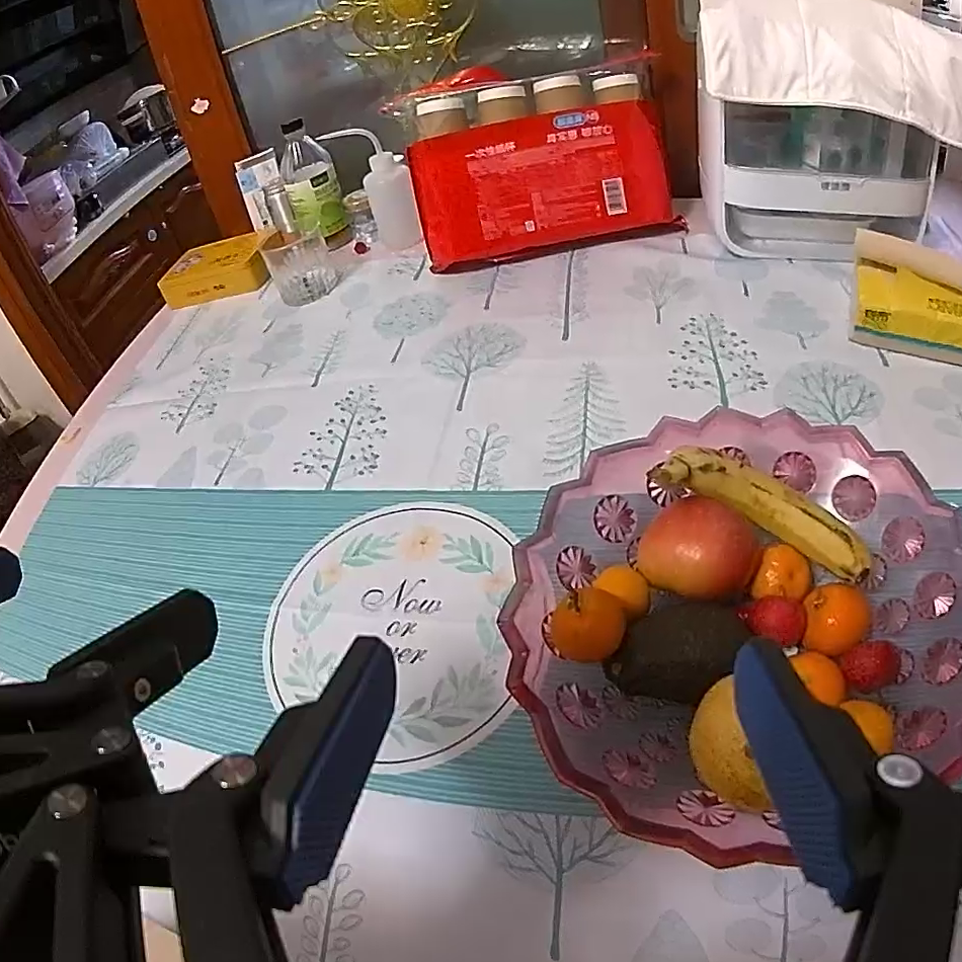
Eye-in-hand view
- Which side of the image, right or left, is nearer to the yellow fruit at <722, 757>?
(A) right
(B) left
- A
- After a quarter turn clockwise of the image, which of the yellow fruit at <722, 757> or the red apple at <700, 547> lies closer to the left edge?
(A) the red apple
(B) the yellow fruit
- B
